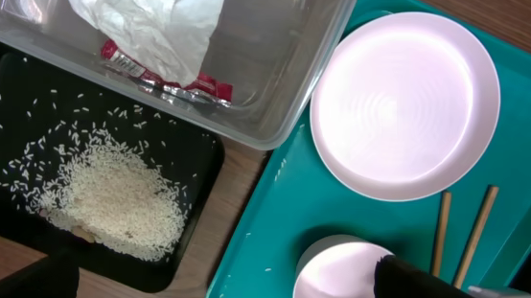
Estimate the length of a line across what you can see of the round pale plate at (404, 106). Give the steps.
Physical size ≈ 18.7 cm
Opposite edges: (362, 193), (451, 20)
Apparent size = √((451 - 362)² + (193 - 20)²) = 195 px
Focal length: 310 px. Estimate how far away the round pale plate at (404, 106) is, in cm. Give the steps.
Distance = focal length · physical size / apparent size = 310 · 18.7 / 195 = 29.7 cm
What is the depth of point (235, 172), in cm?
34.6
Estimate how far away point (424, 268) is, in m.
0.357
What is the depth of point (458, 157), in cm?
32.4
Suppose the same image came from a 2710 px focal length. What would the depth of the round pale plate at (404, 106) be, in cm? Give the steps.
Distance = focal length · physical size / apparent size = 2710 · 18.7 / 195 = 259.9 cm
